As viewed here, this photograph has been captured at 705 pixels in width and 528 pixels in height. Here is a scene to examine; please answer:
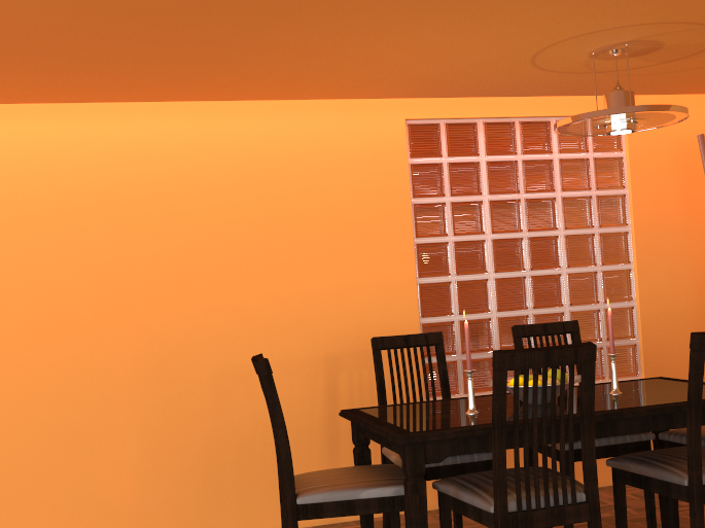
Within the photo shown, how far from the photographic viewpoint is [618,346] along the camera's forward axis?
13.9 ft

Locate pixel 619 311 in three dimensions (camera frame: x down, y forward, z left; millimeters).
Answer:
(222, 4249, -1247)

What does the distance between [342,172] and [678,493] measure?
199cm

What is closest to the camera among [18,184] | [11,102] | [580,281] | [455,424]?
[455,424]

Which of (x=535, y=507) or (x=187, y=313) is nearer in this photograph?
(x=535, y=507)

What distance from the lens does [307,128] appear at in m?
3.91

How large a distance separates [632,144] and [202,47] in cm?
237

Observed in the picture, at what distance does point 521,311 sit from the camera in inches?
162

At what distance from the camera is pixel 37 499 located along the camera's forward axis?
11.7 feet

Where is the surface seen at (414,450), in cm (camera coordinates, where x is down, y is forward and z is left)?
(51, 249, -17)

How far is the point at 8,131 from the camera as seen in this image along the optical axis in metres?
3.61

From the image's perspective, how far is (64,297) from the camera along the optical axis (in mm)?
3631

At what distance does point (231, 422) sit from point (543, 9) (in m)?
2.10

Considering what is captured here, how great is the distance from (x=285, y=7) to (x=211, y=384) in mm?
1852

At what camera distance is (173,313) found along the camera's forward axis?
3.73 m

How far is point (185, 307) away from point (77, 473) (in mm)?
783

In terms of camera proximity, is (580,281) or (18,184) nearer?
(18,184)

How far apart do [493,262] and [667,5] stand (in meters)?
1.70

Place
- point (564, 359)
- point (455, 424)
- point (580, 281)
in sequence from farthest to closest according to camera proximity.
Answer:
point (580, 281) → point (455, 424) → point (564, 359)

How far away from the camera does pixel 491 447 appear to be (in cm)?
256

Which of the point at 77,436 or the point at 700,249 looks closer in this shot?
the point at 77,436

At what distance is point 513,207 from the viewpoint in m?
4.14

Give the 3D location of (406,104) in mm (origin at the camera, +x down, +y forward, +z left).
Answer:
(-698, 4019, -235)
